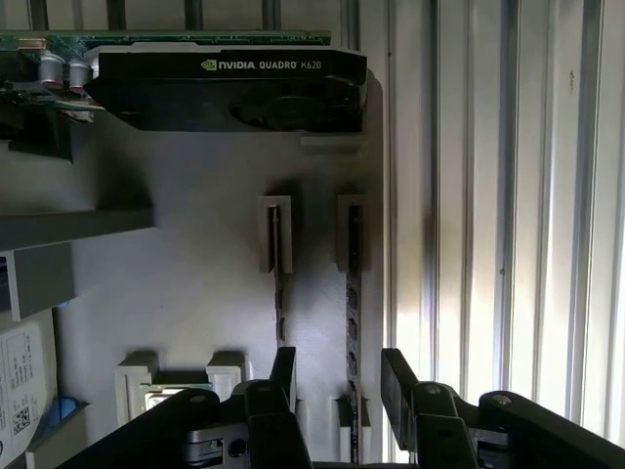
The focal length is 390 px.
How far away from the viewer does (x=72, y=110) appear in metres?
0.16

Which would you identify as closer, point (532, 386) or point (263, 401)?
point (263, 401)

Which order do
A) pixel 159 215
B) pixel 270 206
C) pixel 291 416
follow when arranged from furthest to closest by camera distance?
pixel 159 215 > pixel 270 206 > pixel 291 416

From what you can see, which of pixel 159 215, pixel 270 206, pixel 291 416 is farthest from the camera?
pixel 159 215

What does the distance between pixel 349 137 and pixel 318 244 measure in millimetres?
55

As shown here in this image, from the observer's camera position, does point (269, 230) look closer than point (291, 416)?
No

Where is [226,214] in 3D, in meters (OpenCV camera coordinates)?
(-0.044, -0.012, 0.193)

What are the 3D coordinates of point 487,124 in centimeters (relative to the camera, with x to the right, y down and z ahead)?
(8.8, -5.8, 19.4)

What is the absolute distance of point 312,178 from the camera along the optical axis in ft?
0.63

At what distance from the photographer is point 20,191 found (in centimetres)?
19.5

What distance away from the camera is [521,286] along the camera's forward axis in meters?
0.20

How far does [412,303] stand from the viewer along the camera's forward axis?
8.06 inches

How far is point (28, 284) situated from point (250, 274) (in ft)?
0.32

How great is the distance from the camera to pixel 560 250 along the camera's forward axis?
0.20m

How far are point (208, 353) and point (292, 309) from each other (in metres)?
0.05

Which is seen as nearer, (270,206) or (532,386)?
(270,206)

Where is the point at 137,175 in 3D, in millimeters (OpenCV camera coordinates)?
(-88, -32, 192)

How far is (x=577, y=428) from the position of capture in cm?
9.1

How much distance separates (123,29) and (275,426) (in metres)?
0.20

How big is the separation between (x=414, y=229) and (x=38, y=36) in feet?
0.56

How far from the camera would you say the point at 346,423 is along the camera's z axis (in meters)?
0.19

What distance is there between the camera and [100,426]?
208mm

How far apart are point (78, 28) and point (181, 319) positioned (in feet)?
0.51
